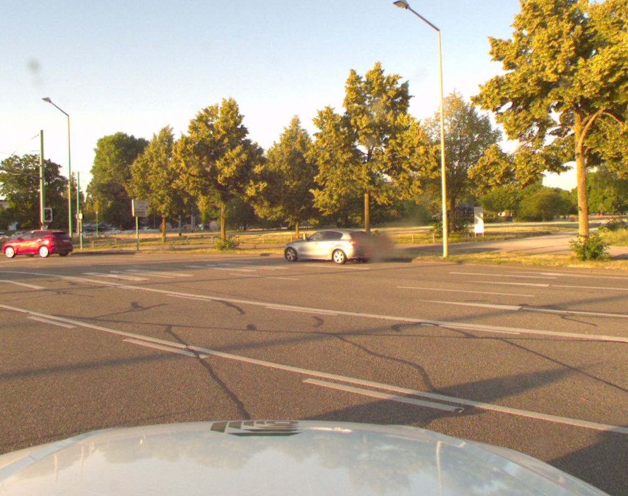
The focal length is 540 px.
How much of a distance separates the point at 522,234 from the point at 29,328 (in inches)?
1387

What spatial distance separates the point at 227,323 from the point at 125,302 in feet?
11.1

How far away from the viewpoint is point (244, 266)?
68.4 feet

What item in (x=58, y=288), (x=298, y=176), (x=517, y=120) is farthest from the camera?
(x=298, y=176)

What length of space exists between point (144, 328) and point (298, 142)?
32918 mm

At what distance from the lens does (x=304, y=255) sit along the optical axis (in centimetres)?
2299

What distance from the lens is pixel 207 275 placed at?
664 inches

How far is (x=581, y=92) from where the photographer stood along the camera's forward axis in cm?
1853

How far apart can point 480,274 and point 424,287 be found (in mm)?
4222

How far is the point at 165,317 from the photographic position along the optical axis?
8809 millimetres

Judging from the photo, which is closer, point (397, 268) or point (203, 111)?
point (397, 268)

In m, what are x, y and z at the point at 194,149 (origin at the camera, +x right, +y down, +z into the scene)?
(-7.20, -5.74, 30.73)

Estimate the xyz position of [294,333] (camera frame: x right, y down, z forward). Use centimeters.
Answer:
(-32, 118, 762)

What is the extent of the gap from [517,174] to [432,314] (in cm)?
1380

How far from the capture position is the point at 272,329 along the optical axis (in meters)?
7.84

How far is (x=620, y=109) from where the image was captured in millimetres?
20903

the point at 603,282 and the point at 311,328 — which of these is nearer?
the point at 311,328

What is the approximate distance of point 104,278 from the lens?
1575cm

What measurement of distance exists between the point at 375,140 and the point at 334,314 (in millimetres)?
17422

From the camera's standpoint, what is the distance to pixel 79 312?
925 centimetres

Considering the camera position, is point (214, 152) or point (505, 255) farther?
point (214, 152)

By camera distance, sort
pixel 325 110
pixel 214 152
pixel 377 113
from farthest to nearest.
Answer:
pixel 214 152
pixel 377 113
pixel 325 110

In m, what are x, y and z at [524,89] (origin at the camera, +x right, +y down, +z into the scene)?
(7.43, -5.68, 20.18)
